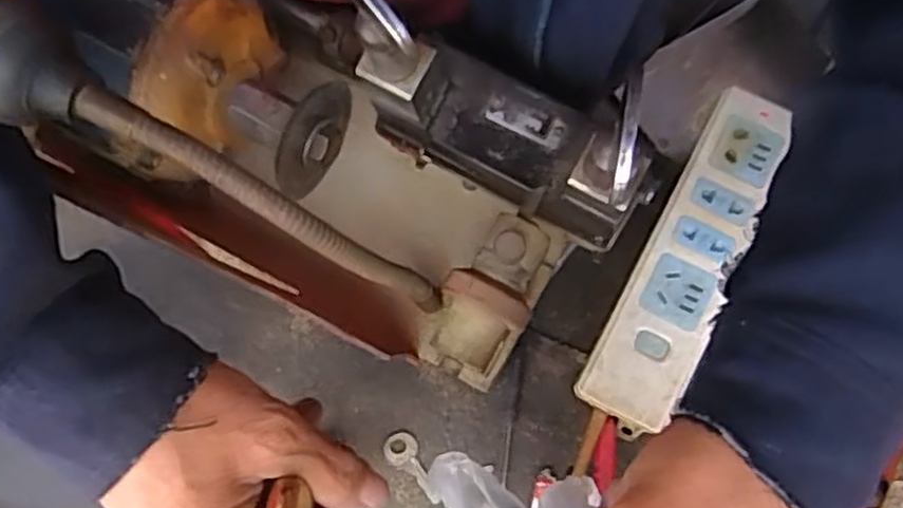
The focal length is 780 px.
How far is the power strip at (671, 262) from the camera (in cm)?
41.4
